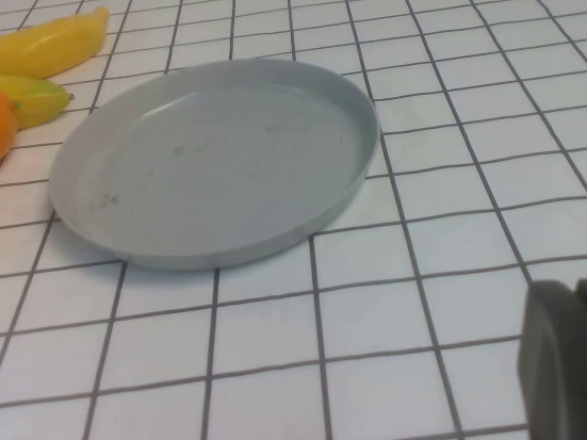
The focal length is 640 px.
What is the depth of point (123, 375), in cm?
28.2
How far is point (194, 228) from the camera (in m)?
0.348
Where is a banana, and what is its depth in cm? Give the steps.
Position in the image: (43, 50)
Endpoints: (43, 24), (57, 73)
Apparent size = sqrt((57 - 43)^2 + (73 - 24)^2) = 51 px
Real size ≈ 3.7 cm
Depth = focal length * real size / apparent size = 640 * 3.7 / 51 = 46.4 cm
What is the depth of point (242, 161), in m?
0.389
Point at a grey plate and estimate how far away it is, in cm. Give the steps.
Position in the image: (213, 165)
Endpoints: (51, 198), (378, 132)
Apparent size = sqrt((378 - 51)^2 + (198 - 132)^2) = 334 px
Real size ≈ 18.7 cm
Depth = focal length * real size / apparent size = 640 * 18.7 / 334 = 35.8 cm
